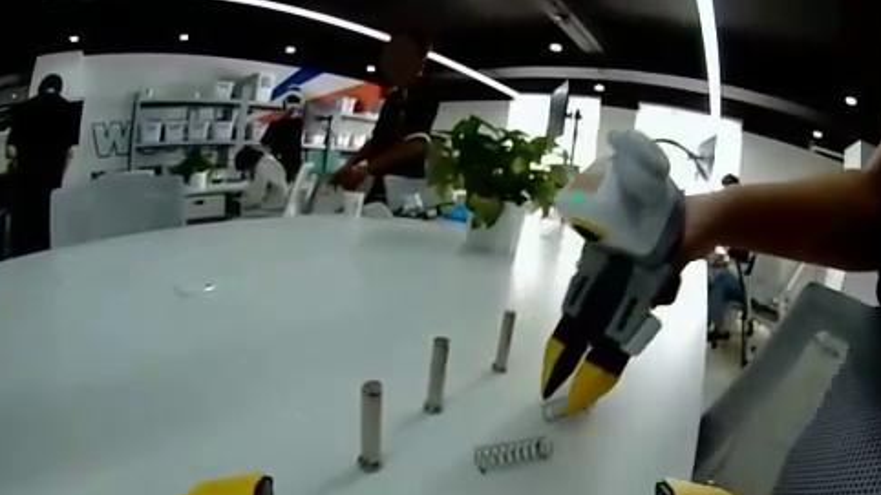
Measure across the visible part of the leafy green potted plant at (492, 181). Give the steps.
Real span ~ 28.6 cm
Edges: (473, 245), (508, 129)
Apparent span = sqrt((508 - 473)**2 + (245 - 129)**2) = 121 px
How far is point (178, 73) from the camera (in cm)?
294.9
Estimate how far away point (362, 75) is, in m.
4.745
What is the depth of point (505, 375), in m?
0.360
